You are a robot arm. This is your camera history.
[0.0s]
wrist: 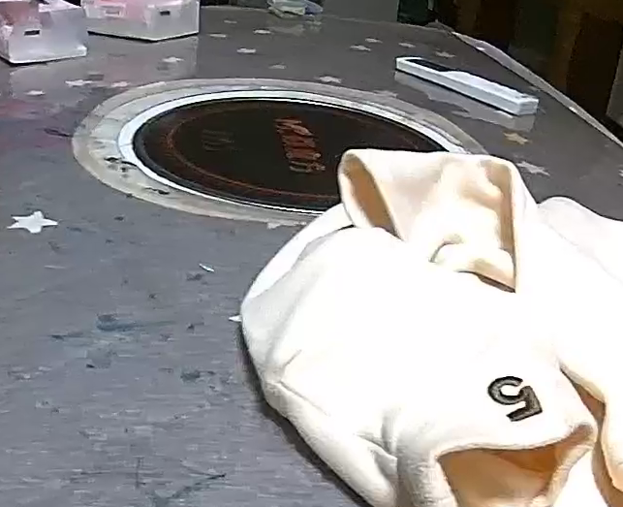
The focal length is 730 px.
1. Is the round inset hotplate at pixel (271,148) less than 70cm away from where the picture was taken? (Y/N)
Y.
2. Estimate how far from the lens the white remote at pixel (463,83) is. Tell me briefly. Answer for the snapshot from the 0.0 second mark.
It's roughly 71.9cm from the lens.
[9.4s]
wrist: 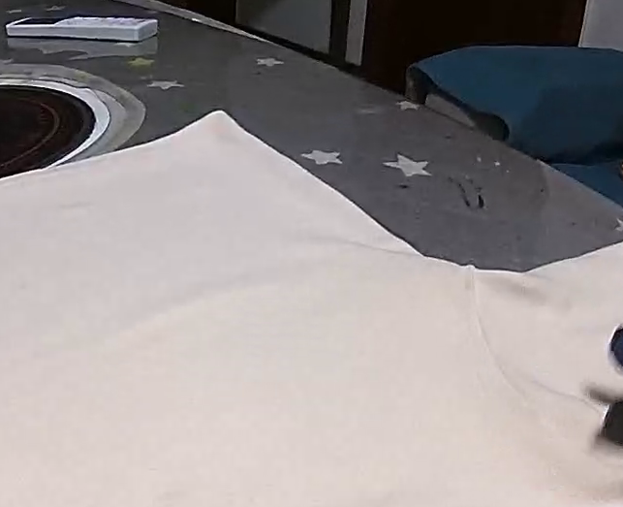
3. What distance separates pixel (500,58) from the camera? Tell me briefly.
132.8cm from the camera.
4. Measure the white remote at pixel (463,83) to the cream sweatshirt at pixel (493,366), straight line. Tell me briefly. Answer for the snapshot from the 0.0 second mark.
Approximately 54.4cm.
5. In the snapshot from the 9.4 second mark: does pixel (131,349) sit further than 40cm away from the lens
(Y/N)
N.
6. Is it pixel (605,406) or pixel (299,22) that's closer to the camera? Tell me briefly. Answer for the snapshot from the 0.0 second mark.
It looks like pixel (605,406) is nearer.
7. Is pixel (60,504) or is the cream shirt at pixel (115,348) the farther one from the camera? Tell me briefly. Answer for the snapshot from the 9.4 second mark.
The more distant is the cream shirt at pixel (115,348).
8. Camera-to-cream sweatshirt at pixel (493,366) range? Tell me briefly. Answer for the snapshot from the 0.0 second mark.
It's roughly 22.8cm from the lens.
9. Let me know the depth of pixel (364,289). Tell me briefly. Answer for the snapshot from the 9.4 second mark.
28.5cm, roughly.
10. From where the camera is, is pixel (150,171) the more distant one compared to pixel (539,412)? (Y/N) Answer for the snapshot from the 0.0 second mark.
Y.
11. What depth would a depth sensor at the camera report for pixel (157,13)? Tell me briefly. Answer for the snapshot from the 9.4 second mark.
It's about 80.2cm away.
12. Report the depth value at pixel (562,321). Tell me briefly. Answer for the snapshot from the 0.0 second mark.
About 30.3cm from the camera.
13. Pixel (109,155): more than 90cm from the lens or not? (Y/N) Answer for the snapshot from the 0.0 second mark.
N.
